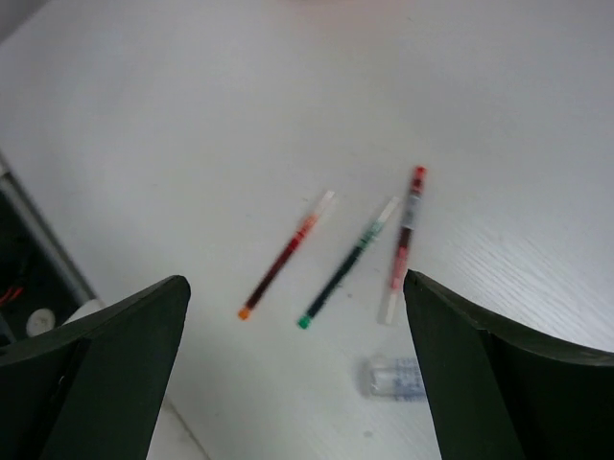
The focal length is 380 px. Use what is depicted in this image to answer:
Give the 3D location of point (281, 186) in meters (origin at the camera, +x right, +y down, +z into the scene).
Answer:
(-0.026, -0.045, 0.367)

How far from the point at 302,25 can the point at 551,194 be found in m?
0.30

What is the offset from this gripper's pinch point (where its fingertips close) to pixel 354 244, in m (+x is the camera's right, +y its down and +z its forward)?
(0.046, -0.008, 0.190)

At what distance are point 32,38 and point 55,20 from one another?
3.8cm

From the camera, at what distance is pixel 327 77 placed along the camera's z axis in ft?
1.27

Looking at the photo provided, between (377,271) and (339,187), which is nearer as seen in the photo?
(377,271)

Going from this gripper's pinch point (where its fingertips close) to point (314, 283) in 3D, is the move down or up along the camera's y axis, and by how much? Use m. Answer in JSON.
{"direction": "down", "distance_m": 0.026}

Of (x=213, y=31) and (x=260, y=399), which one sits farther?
(x=213, y=31)

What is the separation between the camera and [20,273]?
0.39 meters

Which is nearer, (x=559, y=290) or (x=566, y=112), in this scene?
(x=559, y=290)

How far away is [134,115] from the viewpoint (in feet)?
1.39

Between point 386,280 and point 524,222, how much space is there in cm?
12.5

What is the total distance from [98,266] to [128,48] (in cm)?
26.5

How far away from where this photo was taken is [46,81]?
463 millimetres

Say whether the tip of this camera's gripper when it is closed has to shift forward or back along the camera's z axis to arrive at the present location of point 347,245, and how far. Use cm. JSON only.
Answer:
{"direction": "forward", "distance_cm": 19.1}

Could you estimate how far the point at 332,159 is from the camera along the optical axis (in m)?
0.36

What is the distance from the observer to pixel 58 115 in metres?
0.45

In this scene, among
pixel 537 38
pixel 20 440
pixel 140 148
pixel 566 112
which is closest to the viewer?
pixel 20 440

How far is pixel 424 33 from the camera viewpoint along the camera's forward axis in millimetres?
378

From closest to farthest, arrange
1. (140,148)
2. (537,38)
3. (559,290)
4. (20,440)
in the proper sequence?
(20,440), (559,290), (537,38), (140,148)

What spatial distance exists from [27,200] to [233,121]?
25.6 cm

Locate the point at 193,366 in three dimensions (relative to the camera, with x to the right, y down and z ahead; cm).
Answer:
(-10.4, 12.1, 34.0)

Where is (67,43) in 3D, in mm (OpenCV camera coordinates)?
(-304, -238, 471)

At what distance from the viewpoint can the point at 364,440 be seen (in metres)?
0.30

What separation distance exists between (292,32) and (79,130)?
0.879 feet

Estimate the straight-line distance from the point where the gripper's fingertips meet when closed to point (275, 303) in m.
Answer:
0.20

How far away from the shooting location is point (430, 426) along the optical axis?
292 millimetres
